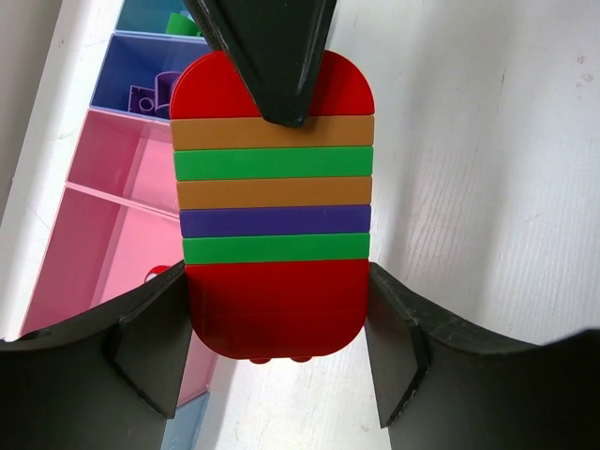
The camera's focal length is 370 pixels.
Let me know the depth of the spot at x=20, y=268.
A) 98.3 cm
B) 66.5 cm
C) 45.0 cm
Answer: C
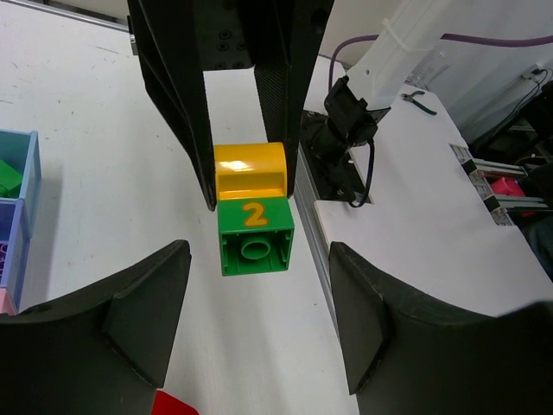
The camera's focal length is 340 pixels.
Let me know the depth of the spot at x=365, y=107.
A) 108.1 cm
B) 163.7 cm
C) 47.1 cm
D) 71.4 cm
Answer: C
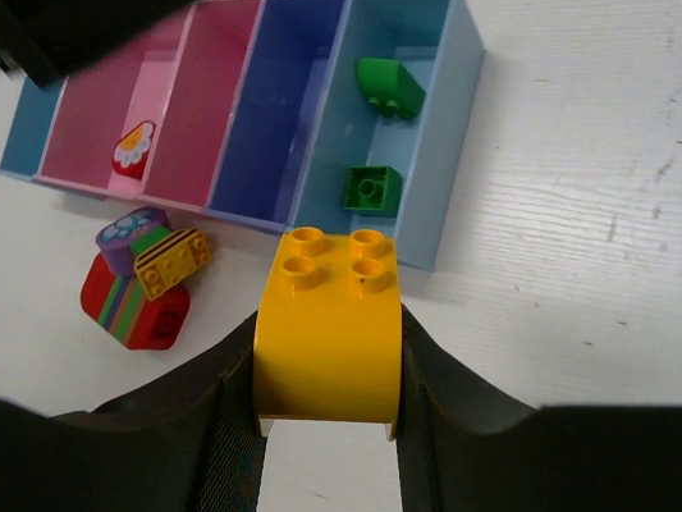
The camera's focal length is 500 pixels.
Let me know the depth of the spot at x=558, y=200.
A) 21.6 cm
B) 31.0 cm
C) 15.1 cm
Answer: B
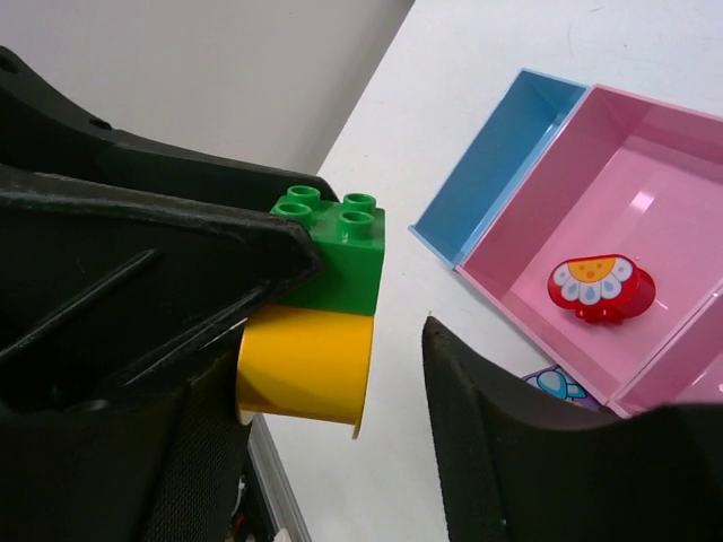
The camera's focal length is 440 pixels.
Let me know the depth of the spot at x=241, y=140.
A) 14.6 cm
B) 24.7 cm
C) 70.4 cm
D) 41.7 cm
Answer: C
